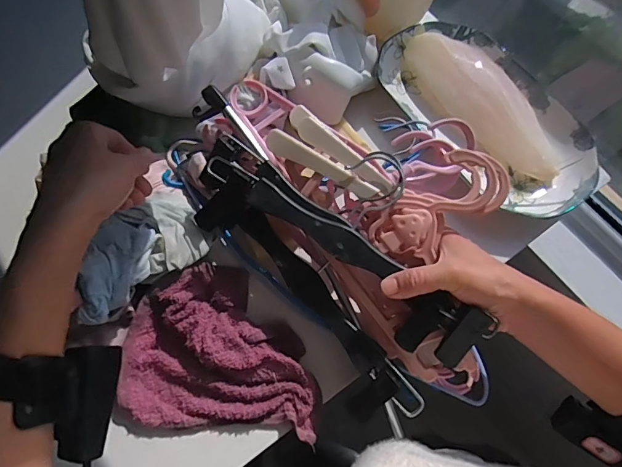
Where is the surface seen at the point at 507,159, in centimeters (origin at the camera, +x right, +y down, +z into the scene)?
(23.1, -8.7, 50.6)

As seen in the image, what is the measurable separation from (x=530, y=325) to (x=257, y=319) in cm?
24.5

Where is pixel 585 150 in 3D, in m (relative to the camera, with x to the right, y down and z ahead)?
(0.322, -0.098, 0.504)

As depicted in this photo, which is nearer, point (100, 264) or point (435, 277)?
point (435, 277)

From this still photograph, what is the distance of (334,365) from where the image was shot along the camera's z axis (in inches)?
16.38

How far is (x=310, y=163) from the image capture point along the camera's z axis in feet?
1.325

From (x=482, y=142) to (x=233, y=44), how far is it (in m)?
0.310

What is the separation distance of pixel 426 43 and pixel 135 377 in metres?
0.513

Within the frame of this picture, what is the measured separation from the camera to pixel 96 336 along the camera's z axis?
16.24 inches

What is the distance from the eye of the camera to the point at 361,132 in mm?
534

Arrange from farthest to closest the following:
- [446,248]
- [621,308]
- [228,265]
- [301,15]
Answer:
[621,308]
[301,15]
[228,265]
[446,248]

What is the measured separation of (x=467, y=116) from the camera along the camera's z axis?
0.517 metres

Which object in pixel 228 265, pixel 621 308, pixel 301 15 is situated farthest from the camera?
pixel 621 308

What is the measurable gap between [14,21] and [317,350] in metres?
0.566

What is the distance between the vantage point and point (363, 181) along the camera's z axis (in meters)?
0.392

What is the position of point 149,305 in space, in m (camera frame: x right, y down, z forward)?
(-0.156, 0.070, 0.417)

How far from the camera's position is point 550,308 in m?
0.324

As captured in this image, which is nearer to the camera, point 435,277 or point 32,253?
point 32,253

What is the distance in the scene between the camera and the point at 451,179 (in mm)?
462

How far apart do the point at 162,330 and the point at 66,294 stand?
0.497 ft

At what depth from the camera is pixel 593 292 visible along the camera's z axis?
26.38 inches

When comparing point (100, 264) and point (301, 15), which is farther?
point (301, 15)

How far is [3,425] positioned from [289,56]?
40.2 cm
